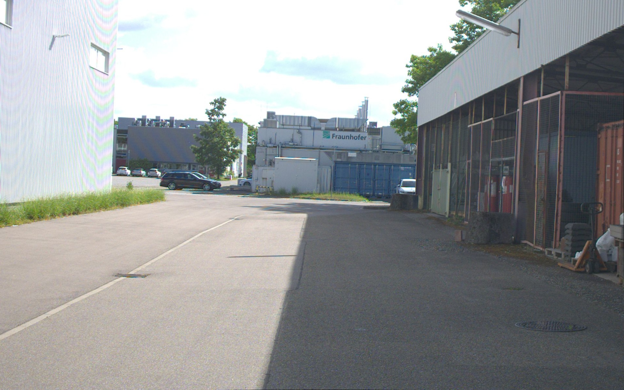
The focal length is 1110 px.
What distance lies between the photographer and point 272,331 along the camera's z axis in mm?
10701

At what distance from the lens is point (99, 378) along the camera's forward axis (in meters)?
8.41

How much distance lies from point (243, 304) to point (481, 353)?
4121 millimetres

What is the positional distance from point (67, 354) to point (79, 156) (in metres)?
34.8

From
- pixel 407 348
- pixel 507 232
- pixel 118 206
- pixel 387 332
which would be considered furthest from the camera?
pixel 118 206

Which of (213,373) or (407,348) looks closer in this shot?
(213,373)

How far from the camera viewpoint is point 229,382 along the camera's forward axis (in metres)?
8.11

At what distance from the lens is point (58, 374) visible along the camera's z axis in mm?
8416

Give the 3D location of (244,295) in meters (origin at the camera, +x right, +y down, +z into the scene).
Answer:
(-0.82, 1.31, 13.96)

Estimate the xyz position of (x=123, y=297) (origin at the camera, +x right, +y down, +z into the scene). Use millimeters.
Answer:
(-2322, 1320, 13845)

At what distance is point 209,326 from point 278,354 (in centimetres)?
190

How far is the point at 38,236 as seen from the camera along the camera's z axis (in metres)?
23.4

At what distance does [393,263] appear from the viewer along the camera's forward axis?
63.5 ft

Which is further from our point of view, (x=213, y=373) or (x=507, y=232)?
(x=507, y=232)

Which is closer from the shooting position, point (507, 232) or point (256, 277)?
point (256, 277)

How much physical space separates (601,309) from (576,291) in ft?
6.91

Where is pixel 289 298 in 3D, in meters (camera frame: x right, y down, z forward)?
(-0.25, 1.29, 13.47)

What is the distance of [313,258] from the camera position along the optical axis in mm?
20415

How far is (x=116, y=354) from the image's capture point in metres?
9.48

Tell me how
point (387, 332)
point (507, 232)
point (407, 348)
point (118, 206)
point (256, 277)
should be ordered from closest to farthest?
point (407, 348)
point (387, 332)
point (256, 277)
point (507, 232)
point (118, 206)

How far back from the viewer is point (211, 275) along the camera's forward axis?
56.4 ft

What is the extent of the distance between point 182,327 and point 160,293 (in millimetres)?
3359

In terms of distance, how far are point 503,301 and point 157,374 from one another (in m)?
6.52
